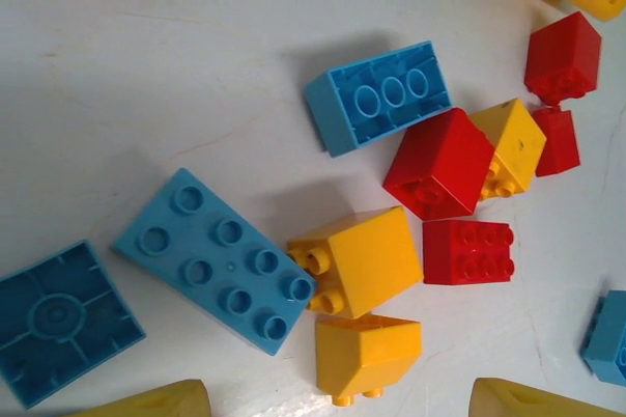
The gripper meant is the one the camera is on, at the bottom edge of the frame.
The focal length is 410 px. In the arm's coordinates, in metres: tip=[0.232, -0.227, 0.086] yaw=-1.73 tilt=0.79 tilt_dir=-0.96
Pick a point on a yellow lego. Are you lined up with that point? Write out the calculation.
Yellow lego: pixel (368, 354)
Spot straight below the gripper: (228, 354)
Gap right in the picture ~ 0.042 m
Gap up in the picture ~ 0.000 m
Picture right, in the arm's axes = (cos(yaw), sin(yaw)) = (cos(-1.73), sin(-1.73)) = (-0.159, -0.987)
Picture up, in the arm's axes = (-sin(yaw), cos(yaw)) = (0.987, -0.159)
Move = gap right * picture right + gap up * picture up = 0.042 * (-0.159, -0.987) + 0.000 * (0.987, -0.159) = (-0.007, -0.041) m
New position = tip + move = (0.232, -0.227) + (-0.007, -0.041) = (0.225, -0.268) m
Distance to move = sqrt((-0.007)**2 + (-0.041)**2) = 0.042 m
Lined up (within 0.02 m)? 0.042 >= 0.02, so no
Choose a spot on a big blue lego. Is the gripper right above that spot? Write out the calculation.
Big blue lego: pixel (212, 259)
Spot straight below the gripper: (228, 354)
Gap right in the picture ~ -0.012 m
Gap up in the picture ~ 0.033 m
Picture right, in the arm's axes = (cos(yaw), sin(yaw)) = (cos(-1.73), sin(-1.73)) = (-0.159, -0.987)
Picture up, in the arm's axes = (-sin(yaw), cos(yaw)) = (0.987, -0.159)
Move = gap right * picture right + gap up * picture up = -0.012 * (-0.159, -0.987) + 0.033 * (0.987, -0.159) = (0.034, 0.007) m
New position = tip + move = (0.232, -0.227) + (0.034, 0.007) = (0.266, -0.220) m
Distance to move = sqrt(0.034**2 + 0.007**2) = 0.035 m
Lined up (within 0.02 m)? 0.035 >= 0.02, so no
